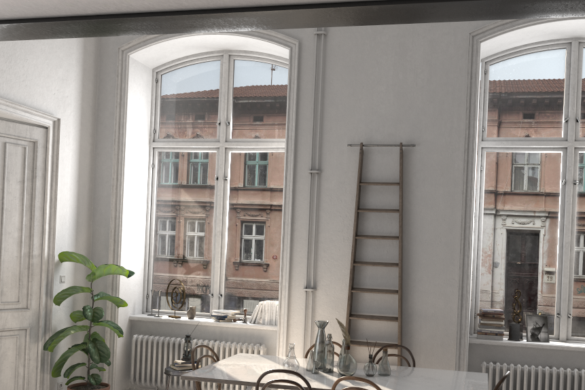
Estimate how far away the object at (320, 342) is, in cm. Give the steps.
Edge pixels: (321, 320), (319, 370)
Physical size ≈ 40.8 cm
Size in pixels = sqrt((321 - 319)^2 + (370 - 320)^2) = 50 px
Focal length ≈ 600 px
Distance from the camera = focal length * physical size / size in pixels = 600 * 40.8 / 50 = 489.6 cm
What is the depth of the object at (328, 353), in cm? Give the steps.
Edge pixels: (330, 333), (328, 372)
Physical size ≈ 31.1 cm
Size in pixels = sqrt((330 - 328)^2 + (372 - 333)^2) = 39 px
Distance from the camera = focal length * physical size / size in pixels = 600 * 31.1 / 39 = 478.5 cm
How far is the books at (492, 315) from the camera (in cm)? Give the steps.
Edge pixels: (476, 314), (504, 316)
Physical size ≈ 27.1 cm
Size in pixels = sqrt((504 - 476)^2 + (316 - 314)^2) = 28 px
Distance from the camera = focal length * physical size / size in pixels = 600 * 27.1 / 28 = 580.7 cm
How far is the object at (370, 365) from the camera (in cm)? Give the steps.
Edge pixels: (368, 340), (368, 376)
Physical size ≈ 28.1 cm
Size in pixels = 376 - 340 = 36 px
Distance from the camera = focal length * physical size / size in pixels = 600 * 28.1 / 36 = 468.3 cm
